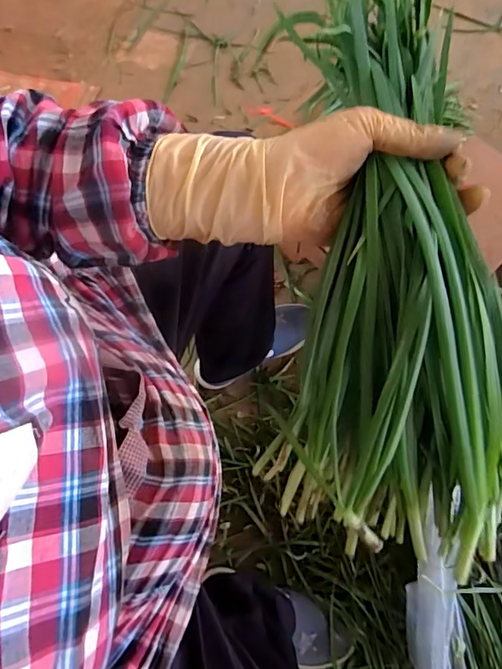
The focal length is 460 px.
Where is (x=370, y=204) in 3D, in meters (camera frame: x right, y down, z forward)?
(0.067, -0.073, 0.252)

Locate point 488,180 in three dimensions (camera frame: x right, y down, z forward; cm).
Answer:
(37.7, -24.5, 70.2)

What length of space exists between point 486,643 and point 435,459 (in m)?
0.537

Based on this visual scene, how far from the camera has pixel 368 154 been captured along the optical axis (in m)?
0.255

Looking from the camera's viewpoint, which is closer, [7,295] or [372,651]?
[7,295]

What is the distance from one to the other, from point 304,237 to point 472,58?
1175 millimetres

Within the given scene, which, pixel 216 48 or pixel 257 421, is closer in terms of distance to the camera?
pixel 257 421

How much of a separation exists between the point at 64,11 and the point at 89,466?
4.675ft

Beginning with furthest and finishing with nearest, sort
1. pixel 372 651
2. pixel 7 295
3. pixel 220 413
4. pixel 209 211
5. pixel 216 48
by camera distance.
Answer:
1. pixel 216 48
2. pixel 220 413
3. pixel 372 651
4. pixel 209 211
5. pixel 7 295

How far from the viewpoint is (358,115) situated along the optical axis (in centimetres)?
24.4

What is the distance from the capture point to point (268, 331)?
0.712 meters

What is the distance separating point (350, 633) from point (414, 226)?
2.238 ft

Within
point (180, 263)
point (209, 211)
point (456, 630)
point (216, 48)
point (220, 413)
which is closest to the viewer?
point (209, 211)

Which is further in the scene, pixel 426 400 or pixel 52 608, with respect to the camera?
pixel 426 400

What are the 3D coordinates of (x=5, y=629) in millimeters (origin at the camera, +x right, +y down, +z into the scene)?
(-103, 123, 206)

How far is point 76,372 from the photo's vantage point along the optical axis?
24.3 centimetres

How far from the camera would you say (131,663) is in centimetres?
39.6

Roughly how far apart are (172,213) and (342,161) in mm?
107

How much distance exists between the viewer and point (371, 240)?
0.808 feet

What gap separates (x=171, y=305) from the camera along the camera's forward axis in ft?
1.709

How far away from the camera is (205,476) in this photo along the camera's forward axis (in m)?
0.402

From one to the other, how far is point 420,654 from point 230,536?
0.313 meters

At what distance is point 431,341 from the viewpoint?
24.4 cm
